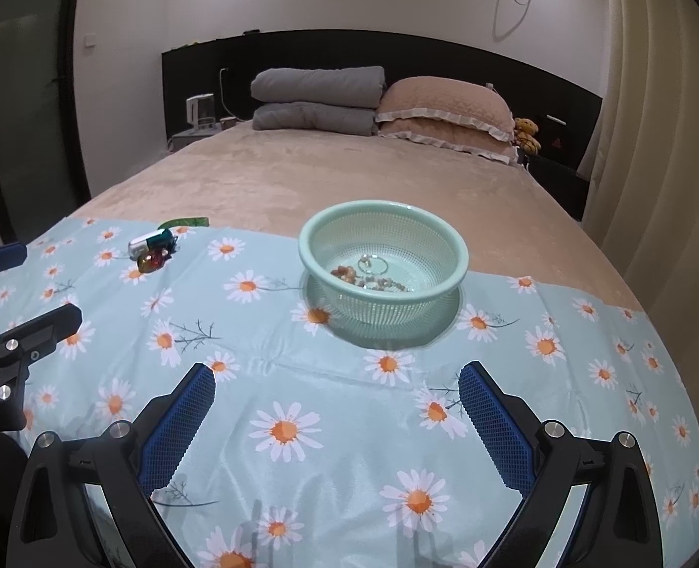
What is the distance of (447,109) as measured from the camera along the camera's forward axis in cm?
115.7

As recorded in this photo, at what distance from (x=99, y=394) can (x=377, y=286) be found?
37.2 cm

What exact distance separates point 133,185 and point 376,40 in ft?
4.849

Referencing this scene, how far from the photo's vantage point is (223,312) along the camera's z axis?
0.348 m

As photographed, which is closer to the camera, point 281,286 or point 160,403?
point 160,403

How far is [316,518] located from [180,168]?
3.153 feet

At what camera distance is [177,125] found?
1.787 m

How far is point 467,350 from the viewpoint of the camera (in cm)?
32.6

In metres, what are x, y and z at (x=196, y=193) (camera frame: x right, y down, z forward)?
(-0.359, -0.215, 0.632)

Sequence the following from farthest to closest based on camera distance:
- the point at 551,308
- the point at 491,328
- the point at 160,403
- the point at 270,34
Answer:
the point at 270,34 > the point at 551,308 > the point at 491,328 > the point at 160,403

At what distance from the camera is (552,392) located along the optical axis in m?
0.280

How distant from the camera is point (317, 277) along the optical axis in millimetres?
316

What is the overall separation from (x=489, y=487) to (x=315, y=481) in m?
0.156

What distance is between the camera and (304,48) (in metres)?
1.387

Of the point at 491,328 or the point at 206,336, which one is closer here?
the point at 206,336

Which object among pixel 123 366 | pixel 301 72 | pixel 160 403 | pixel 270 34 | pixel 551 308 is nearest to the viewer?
pixel 160 403

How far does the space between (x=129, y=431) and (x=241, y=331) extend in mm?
282

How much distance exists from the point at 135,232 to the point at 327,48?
1576mm

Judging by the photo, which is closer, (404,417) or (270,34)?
(404,417)

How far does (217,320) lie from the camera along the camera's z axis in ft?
1.107

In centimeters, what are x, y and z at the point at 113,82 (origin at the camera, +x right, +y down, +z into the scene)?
(-147.9, -129.0, 116.2)

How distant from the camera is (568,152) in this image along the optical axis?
1364mm

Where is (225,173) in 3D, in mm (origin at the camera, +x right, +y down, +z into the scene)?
(-339, -305, 747)
